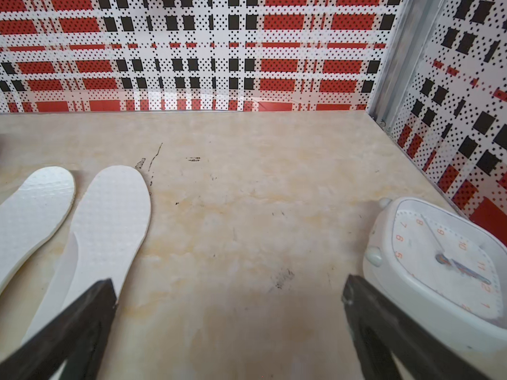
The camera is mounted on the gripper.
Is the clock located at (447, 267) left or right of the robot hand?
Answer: right
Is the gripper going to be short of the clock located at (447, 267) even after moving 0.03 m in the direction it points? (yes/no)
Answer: yes
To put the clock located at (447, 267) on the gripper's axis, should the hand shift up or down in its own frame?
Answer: down
